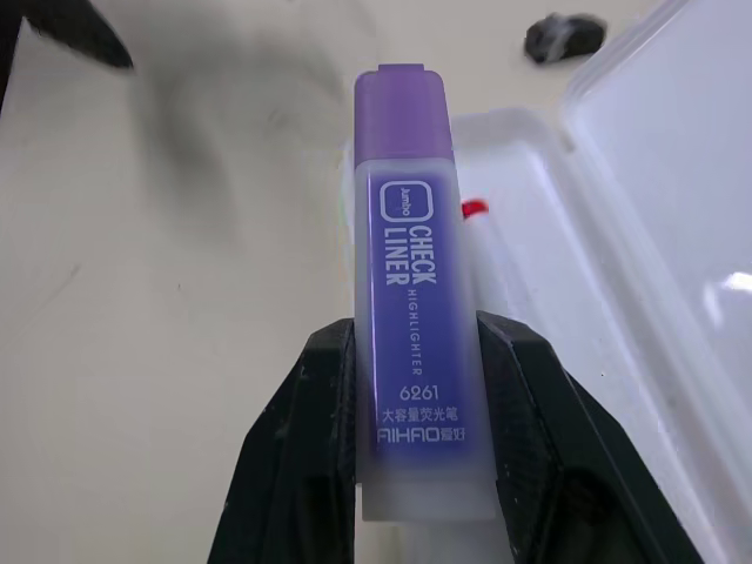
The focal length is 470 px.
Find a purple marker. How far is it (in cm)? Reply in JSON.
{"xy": [424, 437], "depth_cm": 7.8}
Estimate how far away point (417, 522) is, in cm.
7.8
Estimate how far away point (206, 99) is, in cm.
23.9
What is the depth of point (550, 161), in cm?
20.7
